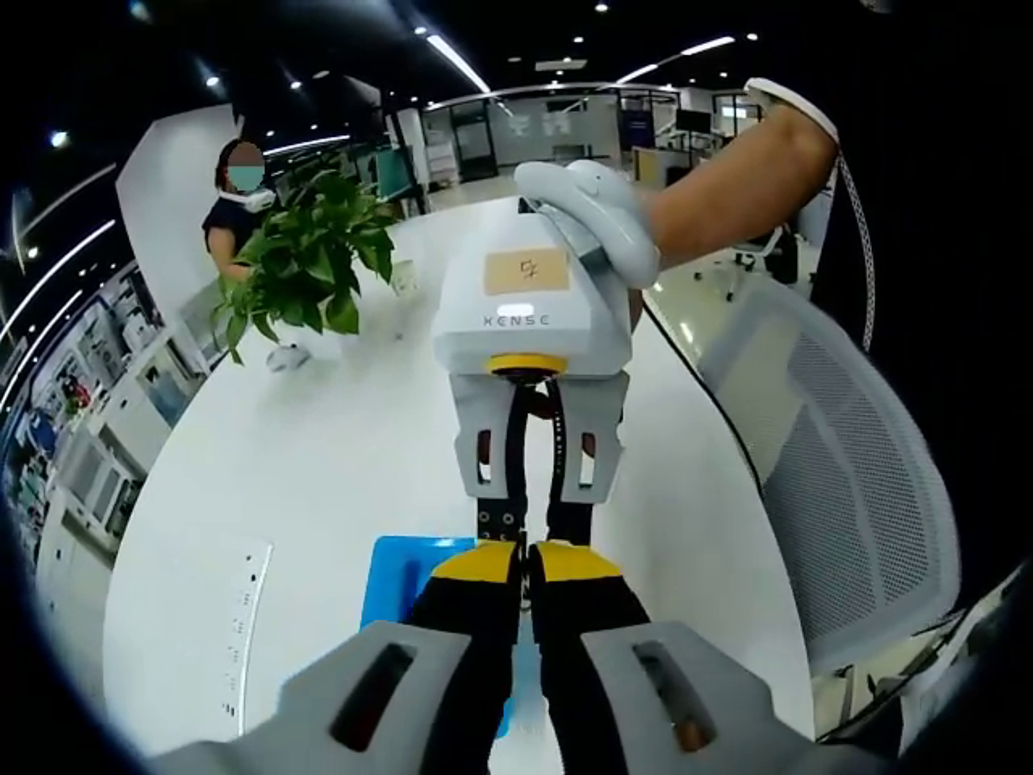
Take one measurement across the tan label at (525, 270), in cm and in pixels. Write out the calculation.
Actual size ≈ 2.5 cm
Edge pixels: (485, 274), (567, 267)
Size in the image = √((567 − 485)² + (274 − 267)²) = 82 px
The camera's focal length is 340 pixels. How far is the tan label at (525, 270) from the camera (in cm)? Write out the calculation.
Distance from the camera = focal length × actual size ÷ size in the image = 340 × 2.5 ÷ 82 = 10.4 cm
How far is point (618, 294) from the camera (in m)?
0.12
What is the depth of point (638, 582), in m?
0.26
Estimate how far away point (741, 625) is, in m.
0.20
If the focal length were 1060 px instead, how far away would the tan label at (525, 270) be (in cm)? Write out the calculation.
Distance from the camera = focal length × actual size ÷ size in the image = 1060 × 2.5 ÷ 82 = 32.3 cm
